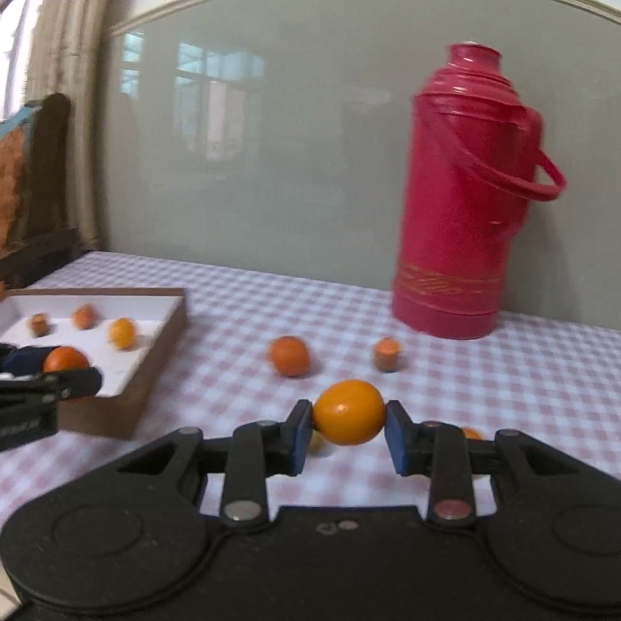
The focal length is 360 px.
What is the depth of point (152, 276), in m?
0.546
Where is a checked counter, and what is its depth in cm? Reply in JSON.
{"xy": [549, 392], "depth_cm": 33.6}
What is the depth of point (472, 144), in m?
0.331
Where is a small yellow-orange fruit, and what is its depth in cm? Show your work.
Location: (349, 412)
Opposite edges: (348, 380), (348, 445)
Size in the image = 445 - 380 = 65 px
Physical size ≈ 2.6 cm
Depth = focal length * physical size / size in the image = 360 * 2.6 / 65 = 14.4 cm
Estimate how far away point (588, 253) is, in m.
0.467
